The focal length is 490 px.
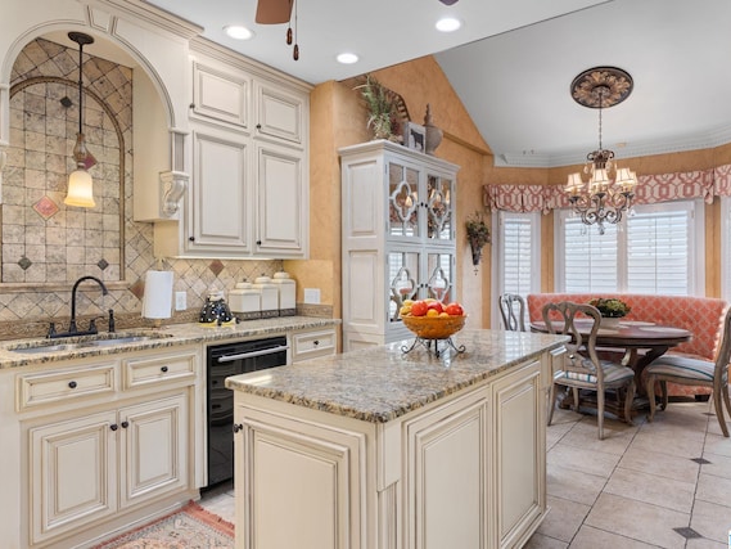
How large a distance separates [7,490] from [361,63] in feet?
10.6

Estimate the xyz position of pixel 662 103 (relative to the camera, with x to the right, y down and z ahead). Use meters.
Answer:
(3.00, -1.73, 4.92)

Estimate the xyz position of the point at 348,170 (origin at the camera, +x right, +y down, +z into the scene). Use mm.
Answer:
(-133, -828, 3879)

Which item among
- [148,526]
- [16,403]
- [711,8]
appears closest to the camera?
[16,403]

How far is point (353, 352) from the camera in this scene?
2.21 m

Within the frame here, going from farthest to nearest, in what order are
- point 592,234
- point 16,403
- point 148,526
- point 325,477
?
1. point 592,234
2. point 148,526
3. point 16,403
4. point 325,477

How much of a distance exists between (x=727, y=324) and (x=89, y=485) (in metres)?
4.48

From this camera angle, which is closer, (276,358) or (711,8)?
(276,358)

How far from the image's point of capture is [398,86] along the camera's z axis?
4.53 meters

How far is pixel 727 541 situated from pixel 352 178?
316cm

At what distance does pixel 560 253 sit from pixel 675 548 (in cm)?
426

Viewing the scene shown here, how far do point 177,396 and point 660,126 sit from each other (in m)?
5.42

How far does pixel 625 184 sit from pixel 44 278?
179 inches

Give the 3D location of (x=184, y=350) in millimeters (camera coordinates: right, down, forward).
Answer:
(-999, 418, 2689)

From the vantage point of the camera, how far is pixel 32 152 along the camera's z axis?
2.65 meters

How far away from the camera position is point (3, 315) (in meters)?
2.53

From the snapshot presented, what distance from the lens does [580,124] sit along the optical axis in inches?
214

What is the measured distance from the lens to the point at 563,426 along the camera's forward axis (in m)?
4.15

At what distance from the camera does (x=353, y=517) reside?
1.38 metres

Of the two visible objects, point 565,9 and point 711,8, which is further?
point 711,8

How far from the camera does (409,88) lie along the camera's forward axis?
4.66 metres

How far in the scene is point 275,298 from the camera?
150 inches

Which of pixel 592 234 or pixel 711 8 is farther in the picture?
pixel 592 234
